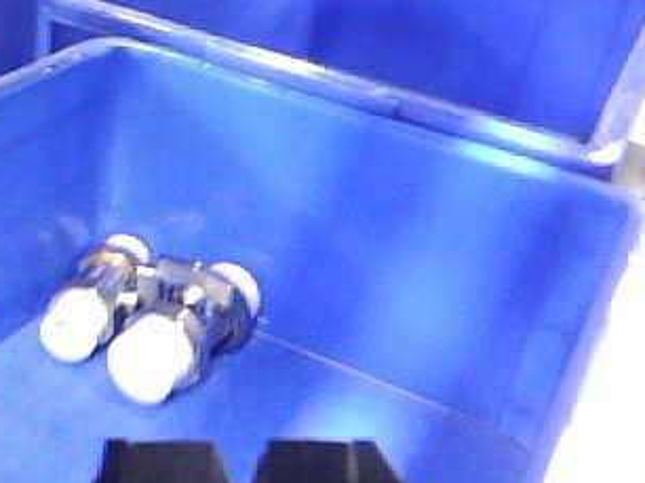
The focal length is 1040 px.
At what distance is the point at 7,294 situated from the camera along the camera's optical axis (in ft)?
1.890

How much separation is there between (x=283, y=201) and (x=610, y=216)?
0.184 meters

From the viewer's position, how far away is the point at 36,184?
1.872ft

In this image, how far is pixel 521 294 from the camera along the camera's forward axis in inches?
23.00

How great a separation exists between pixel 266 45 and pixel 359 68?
5.13 inches

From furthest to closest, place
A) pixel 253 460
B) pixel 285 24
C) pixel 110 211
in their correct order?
pixel 285 24
pixel 110 211
pixel 253 460

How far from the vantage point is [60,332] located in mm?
581

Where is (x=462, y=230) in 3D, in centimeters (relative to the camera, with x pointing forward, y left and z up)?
(58.1, -7.7, 0.6)

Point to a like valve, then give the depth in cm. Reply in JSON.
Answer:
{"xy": [152, 315], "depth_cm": 56.2}

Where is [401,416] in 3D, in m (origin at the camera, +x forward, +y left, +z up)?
(0.602, -0.045, -0.100)

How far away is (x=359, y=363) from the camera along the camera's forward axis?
2.083 ft

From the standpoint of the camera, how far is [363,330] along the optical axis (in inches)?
24.69

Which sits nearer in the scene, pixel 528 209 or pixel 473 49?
pixel 528 209

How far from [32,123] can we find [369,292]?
216 mm

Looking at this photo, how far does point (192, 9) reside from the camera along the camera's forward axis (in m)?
0.798

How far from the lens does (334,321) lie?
0.632m

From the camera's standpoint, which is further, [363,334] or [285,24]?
[285,24]

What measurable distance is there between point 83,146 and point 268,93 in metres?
0.114
